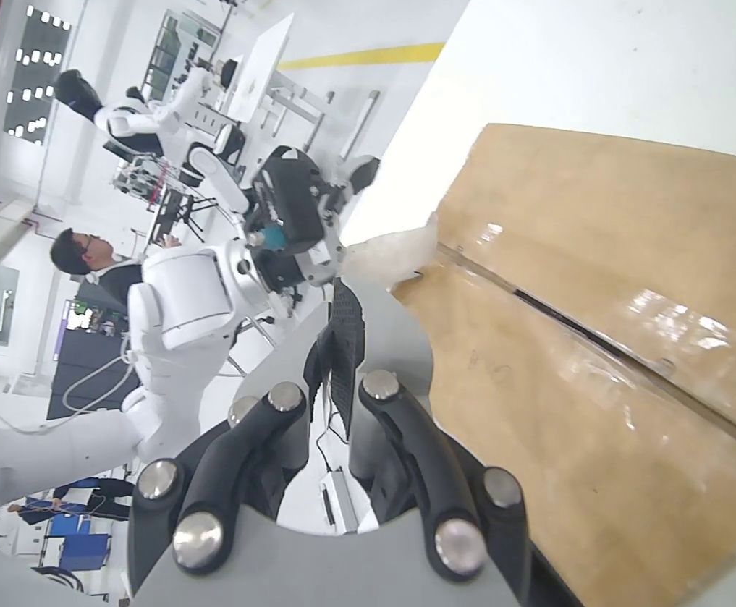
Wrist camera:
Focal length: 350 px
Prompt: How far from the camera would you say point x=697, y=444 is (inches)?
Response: 6.5 in

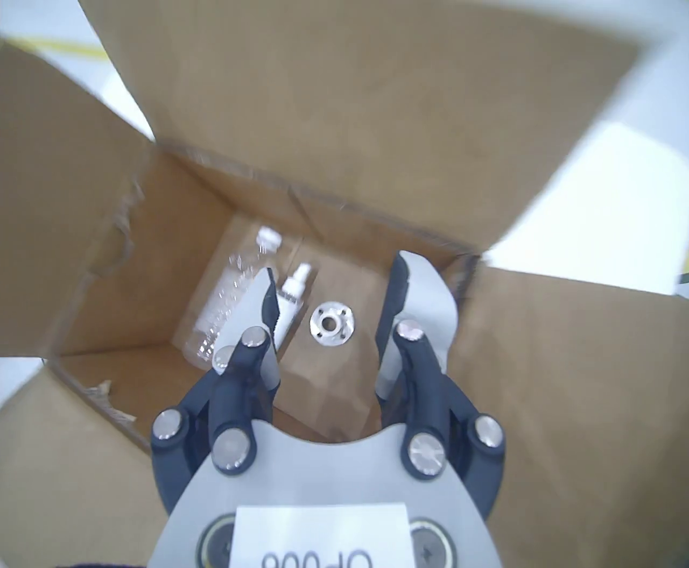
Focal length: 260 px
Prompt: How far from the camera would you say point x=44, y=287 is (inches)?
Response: 8.1 in

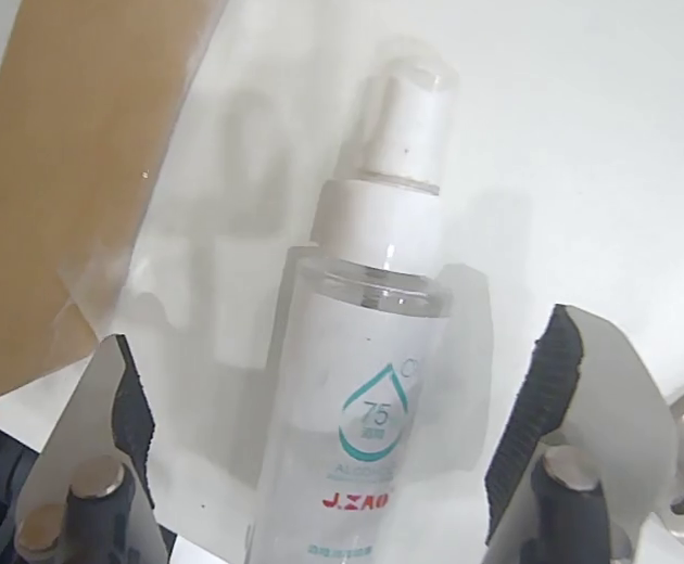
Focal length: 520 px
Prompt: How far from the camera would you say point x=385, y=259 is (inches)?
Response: 4.9 in

